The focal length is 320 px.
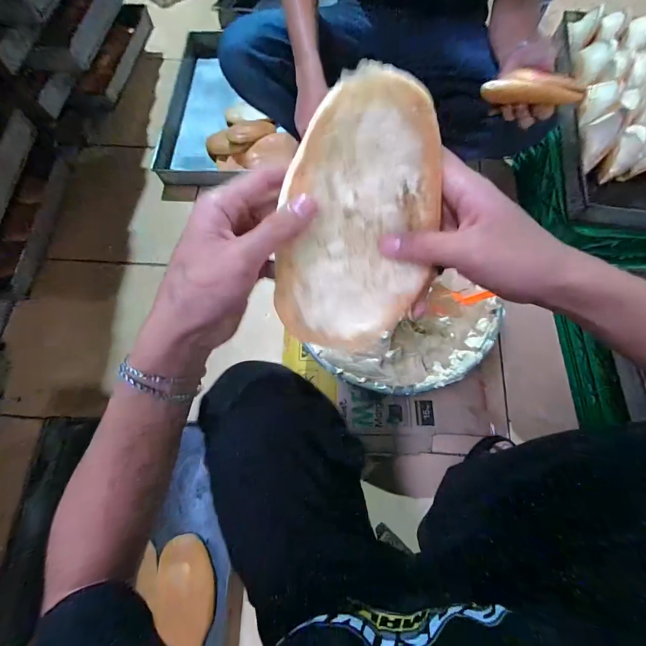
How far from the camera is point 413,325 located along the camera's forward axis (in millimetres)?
573

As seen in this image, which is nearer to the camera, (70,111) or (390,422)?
(390,422)

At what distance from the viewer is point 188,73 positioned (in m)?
1.084

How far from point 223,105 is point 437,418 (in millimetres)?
1206

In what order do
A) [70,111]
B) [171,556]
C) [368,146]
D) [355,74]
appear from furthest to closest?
[70,111], [171,556], [368,146], [355,74]

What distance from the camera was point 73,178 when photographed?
97.4 cm

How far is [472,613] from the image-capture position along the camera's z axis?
289mm

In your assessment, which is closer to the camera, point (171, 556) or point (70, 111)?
point (171, 556)

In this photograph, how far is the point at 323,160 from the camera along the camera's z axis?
0.211 m

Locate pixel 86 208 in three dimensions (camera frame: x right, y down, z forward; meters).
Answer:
(-0.762, -0.367, 1.038)

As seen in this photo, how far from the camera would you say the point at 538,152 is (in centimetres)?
83.7

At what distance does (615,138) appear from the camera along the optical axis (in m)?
0.658

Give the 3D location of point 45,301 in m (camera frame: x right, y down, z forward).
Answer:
(-0.781, -0.061, 0.907)

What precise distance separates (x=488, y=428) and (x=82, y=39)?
1.471 meters

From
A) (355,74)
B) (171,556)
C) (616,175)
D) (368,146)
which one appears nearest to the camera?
(355,74)

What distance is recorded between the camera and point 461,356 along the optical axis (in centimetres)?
56.7

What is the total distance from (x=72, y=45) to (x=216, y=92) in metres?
0.395

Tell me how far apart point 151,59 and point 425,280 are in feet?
4.829

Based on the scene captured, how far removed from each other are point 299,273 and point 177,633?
0.750 m

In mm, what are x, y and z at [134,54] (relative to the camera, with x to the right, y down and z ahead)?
(-633, -902, 1083)

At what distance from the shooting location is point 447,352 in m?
0.596

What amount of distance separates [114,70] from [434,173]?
130.6 centimetres

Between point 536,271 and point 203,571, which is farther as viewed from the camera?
point 203,571
